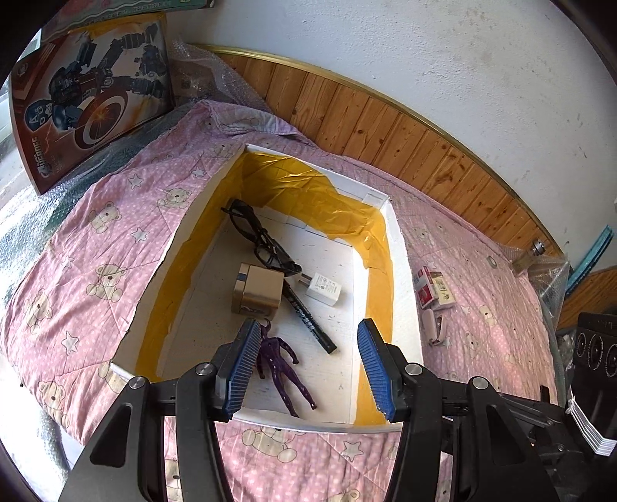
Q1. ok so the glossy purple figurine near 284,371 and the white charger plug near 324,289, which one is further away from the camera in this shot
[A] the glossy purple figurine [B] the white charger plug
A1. [B]

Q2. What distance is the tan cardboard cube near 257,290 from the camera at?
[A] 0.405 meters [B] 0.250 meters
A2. [B]

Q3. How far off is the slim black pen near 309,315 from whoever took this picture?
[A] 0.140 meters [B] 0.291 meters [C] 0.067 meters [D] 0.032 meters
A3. [B]

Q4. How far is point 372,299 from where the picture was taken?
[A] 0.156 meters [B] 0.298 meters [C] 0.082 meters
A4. [B]

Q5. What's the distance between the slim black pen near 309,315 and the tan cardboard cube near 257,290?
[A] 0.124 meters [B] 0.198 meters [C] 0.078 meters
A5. [C]

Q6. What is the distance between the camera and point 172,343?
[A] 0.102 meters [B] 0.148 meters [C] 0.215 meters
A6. [C]

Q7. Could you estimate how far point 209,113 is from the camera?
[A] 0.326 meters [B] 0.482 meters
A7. [B]

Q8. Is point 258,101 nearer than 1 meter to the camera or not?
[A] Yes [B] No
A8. [A]

